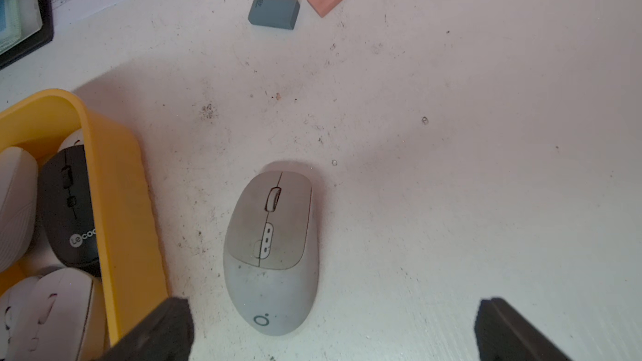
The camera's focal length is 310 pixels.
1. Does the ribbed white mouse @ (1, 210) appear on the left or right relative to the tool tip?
left
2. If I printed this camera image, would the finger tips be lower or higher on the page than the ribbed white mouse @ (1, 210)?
lower
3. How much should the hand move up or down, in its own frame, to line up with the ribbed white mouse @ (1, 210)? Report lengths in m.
0.072 m down
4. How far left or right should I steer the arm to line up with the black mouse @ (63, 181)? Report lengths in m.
0.222 m left
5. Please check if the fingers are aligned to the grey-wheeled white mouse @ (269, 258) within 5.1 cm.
no
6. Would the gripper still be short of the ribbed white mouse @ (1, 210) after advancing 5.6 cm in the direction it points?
yes
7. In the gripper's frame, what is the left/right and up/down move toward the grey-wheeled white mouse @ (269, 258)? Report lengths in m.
0.051 m left, 0.072 m down
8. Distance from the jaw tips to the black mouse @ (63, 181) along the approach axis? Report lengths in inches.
5.5 in
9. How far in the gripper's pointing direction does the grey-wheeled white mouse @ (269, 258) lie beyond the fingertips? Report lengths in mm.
90 mm
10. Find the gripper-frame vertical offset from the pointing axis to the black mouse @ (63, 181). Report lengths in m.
0.049 m down
